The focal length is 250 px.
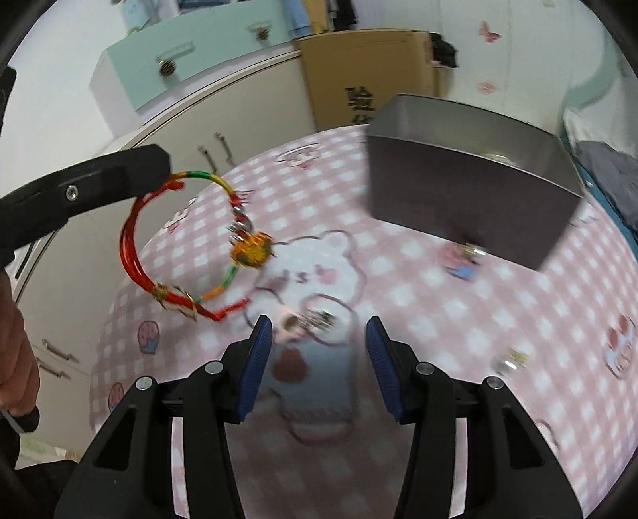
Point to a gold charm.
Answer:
(251, 248)

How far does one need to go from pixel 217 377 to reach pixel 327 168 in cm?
20.7

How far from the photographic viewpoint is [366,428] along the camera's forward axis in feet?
0.320

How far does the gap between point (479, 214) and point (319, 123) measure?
98.9 centimetres

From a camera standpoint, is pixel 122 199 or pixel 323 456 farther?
pixel 323 456

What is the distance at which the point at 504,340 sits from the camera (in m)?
0.104

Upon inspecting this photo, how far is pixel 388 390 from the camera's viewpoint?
0.247ft

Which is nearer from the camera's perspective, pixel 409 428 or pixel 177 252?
pixel 409 428

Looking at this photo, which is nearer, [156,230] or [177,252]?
[177,252]

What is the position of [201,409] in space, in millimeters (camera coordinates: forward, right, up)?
(54, -33, -42)

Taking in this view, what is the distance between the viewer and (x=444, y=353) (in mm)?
111

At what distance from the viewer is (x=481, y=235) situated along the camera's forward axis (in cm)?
13.3

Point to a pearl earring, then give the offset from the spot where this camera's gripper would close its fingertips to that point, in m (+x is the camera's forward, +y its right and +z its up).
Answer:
(509, 361), offset (-0.033, 0.104, -0.019)

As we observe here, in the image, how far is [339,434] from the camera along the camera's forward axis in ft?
0.322

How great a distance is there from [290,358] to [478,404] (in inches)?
3.86

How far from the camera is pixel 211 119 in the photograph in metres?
0.572

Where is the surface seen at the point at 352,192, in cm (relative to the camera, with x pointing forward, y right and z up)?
(19.8, 2.8, 5.6)

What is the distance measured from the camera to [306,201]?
0.667 ft

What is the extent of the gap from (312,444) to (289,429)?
15 mm
